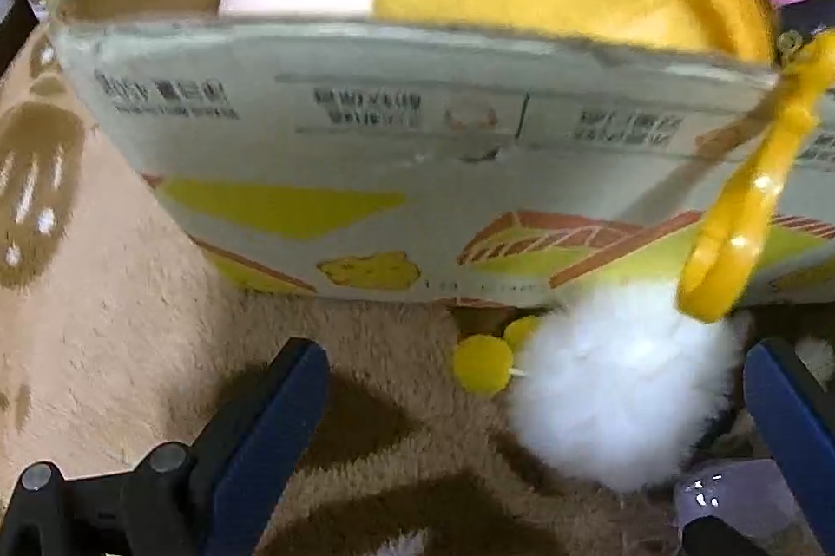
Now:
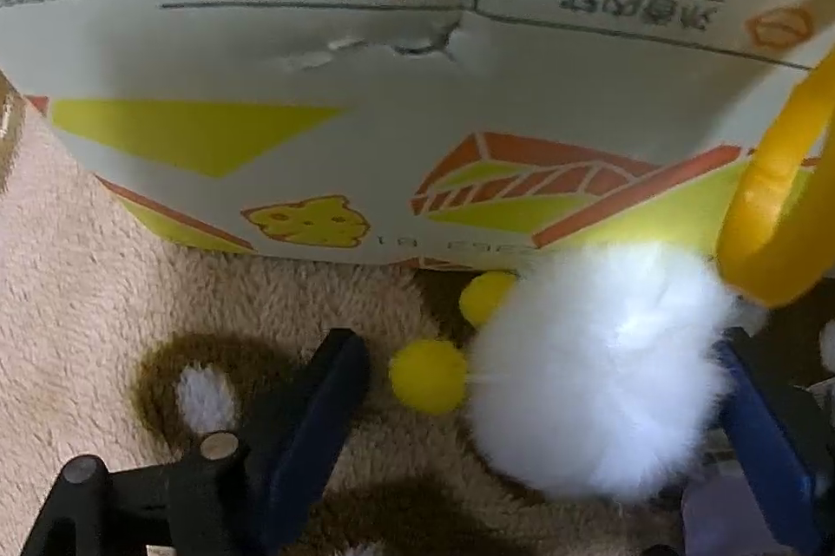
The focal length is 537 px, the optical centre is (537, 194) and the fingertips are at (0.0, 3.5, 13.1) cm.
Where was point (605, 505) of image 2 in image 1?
[612, 497]
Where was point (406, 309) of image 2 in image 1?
[445, 338]
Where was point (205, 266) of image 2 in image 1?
[271, 307]
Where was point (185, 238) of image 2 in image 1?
[257, 284]
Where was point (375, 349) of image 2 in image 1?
[422, 371]
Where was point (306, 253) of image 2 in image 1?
[361, 295]
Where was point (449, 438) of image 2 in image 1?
[482, 441]
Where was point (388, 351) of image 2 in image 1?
[433, 372]
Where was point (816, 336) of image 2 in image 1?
[794, 352]
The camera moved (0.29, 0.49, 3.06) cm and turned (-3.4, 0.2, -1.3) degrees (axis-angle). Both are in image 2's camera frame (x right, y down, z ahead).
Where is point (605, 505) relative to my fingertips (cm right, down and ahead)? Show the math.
Match in image 1: (612, 497)
Lens distortion: noticeable, but triangulation still works here
With the camera's turn undone = (612, 497) rotated by (3.4, -0.2, 1.3) degrees = (601, 458)
Shift in y = 458 - 505 = -47 px
Pixels from centre = 458 - 194 = 264 px
Depth = (focal length · move down - pixels from centre · move ahead) / shift = (537 · 0.49 - 264 · 3.06) / (-47) = (263.13 - 807.84) / (-47) = -544.71 / (-47) = 11.6 cm
Right of the camera ≈ 1.7 cm
Down from the camera ≈ 7.7 cm
Offset = (right, down, depth) - fingertips = (1.7, 7.7, 11.6) - (0.0, 3.5, 13.1) = (1.7, 4.2, -1.5) cm
Is that point where the fingertips would close? no
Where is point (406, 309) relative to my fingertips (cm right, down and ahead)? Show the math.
Match in image 1: (445, 338)
Lens distortion: small
With the camera's turn undone = (445, 338) rotated by (3.4, -0.2, 1.3) degrees = (442, 302)
Shift in x = 442 - 406 = 36 px
Pixels from centre = 442 - 537 = -95 px
Depth = (focal length · move right - pixels from centre · move ahead) / shift = (537 · 0.29 - (-95) · 3.06) / 36 = (155.73 - (-290.7)) / 36 = 446.43 / 36 = 12.4 cm
Right of the camera ≈ -3.1 cm
Down from the camera ≈ 2.8 cm
Offset = (right, down, depth) - fingertips = (-3.1, 2.8, 12.4) - (0.0, 3.5, 13.1) = (-3.1, -0.7, -0.7) cm
Is that point where the fingertips would close? maybe
